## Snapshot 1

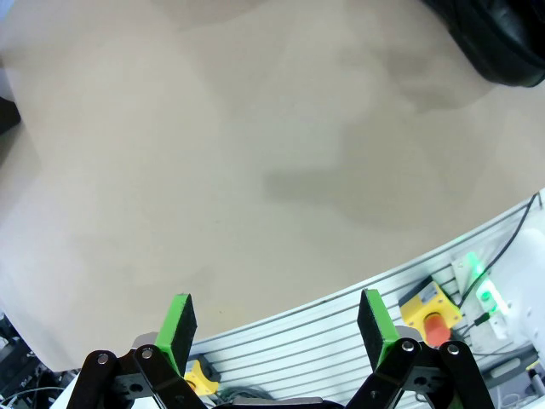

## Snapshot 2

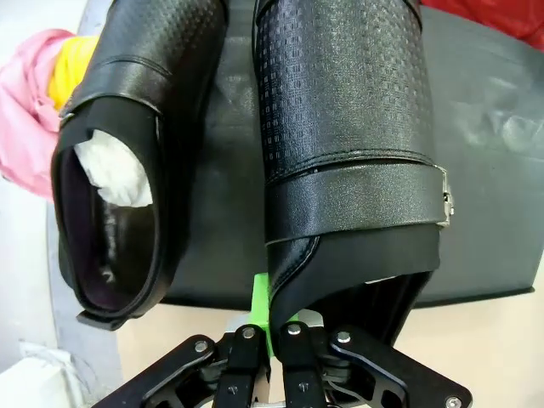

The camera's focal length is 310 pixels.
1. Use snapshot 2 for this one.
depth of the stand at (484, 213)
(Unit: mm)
231
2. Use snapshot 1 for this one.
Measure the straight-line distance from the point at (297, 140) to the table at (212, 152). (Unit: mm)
85
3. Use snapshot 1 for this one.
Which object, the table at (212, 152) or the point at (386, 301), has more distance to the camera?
point at (386, 301)
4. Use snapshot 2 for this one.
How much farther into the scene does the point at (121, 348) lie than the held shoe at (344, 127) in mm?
198
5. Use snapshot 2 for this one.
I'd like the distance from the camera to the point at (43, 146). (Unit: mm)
480
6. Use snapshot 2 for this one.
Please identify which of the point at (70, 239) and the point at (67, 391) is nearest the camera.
point at (70, 239)
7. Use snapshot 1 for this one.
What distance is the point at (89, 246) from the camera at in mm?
375
